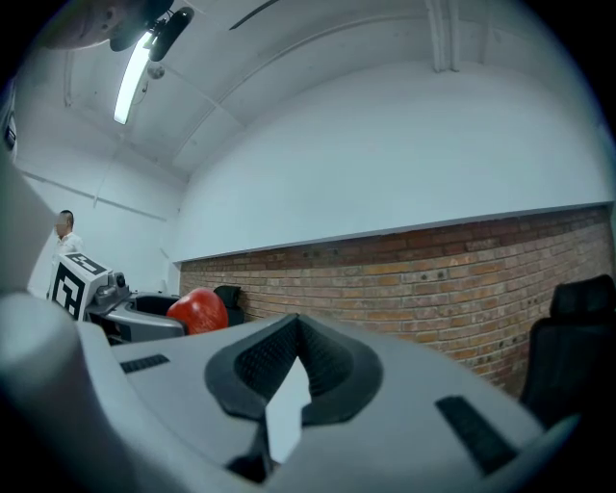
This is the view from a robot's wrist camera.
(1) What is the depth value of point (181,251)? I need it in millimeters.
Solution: The camera is 1457 millimeters from point (181,251).
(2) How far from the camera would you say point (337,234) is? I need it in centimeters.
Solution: 66.3 centimeters, roughly.
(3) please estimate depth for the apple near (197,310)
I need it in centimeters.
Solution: I'd say 13.8 centimeters.
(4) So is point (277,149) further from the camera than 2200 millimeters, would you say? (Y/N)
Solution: N
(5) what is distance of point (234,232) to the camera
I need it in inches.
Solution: It's about 39.6 inches away.
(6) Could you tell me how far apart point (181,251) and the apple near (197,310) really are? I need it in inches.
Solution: ~76.0 inches
